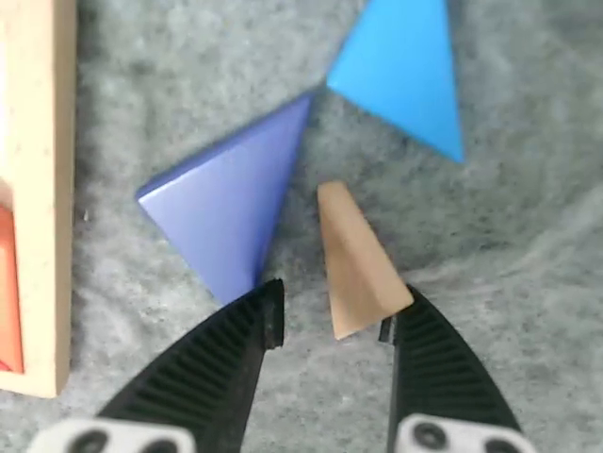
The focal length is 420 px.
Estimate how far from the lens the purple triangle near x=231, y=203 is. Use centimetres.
From where the picture was taken, the purple triangle near x=231, y=203 is about 10.2 cm away.
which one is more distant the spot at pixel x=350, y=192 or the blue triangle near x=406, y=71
Given the spot at pixel x=350, y=192 and the blue triangle near x=406, y=71, the farther one from the lens is the spot at pixel x=350, y=192.
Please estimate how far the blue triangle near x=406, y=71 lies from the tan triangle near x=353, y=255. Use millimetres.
Measured in 3D, the distance from the blue triangle near x=406, y=71 to the tan triangle near x=353, y=255 is 41 mm.
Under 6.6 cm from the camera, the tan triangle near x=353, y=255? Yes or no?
No.
